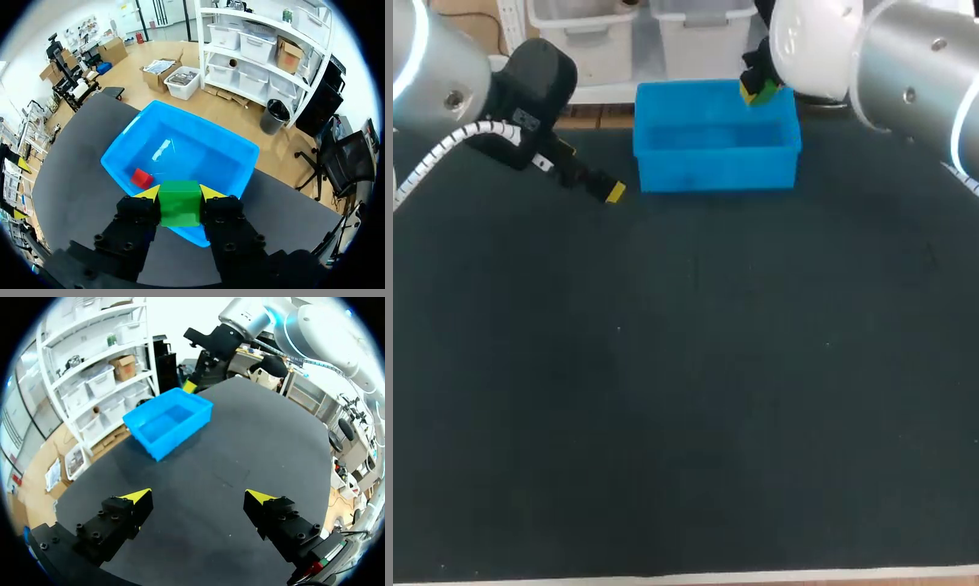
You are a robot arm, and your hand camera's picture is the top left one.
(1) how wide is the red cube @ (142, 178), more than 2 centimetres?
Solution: Yes
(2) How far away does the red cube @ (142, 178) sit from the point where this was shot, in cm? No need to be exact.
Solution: 21 centimetres
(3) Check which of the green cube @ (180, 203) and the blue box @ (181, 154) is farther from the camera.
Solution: The blue box
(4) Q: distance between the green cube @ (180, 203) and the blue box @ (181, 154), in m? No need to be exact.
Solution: 0.17 metres
